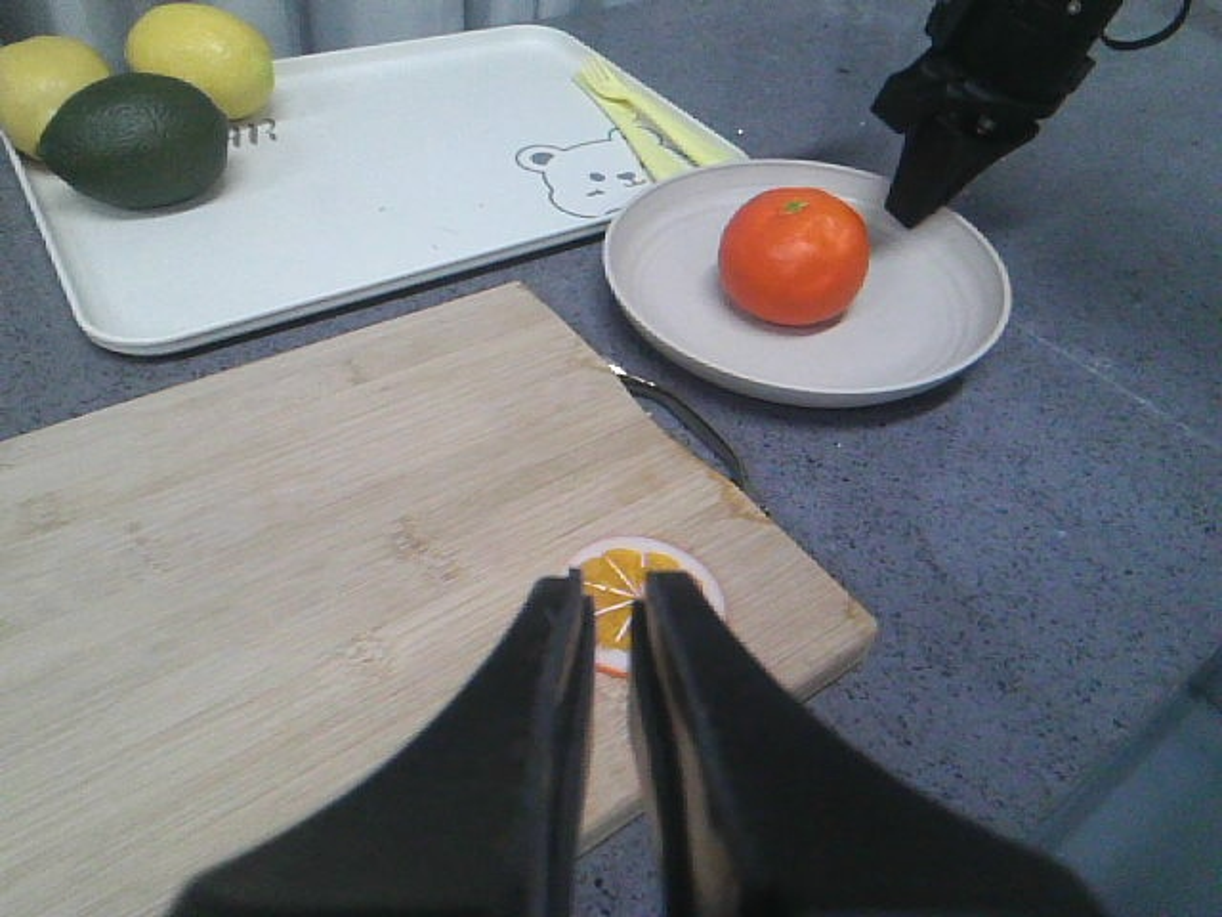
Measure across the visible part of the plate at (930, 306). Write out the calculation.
True span ≈ 19.4 cm
Edge pixels: (610, 283), (1009, 283)
Span in pixels = 1009 - 610 = 399 px
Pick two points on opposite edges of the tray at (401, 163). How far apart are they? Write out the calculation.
True span ≈ 34.3 cm
Edge pixels: (53, 255), (593, 103)
Span in pixels = √((593 - 53)² + (255 - 103)²) = 561 px
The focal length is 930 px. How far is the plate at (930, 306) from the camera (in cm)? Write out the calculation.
Distance from the camera = focal length × true span / span in pixels = 930 × 19.4 / 399 = 45.2 cm
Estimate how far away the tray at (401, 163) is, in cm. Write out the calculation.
Distance from the camera = focal length × true span / span in pixels = 930 × 34.3 / 561 = 56.9 cm
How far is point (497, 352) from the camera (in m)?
0.414
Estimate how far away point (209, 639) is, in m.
0.297
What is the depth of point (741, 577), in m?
0.331
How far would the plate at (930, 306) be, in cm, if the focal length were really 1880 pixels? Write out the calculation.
Distance from the camera = focal length × true span / span in pixels = 1880 × 19.4 / 399 = 91.4 cm
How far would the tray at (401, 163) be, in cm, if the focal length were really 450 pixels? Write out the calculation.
Distance from the camera = focal length × true span / span in pixels = 450 × 34.3 / 561 = 27.5 cm
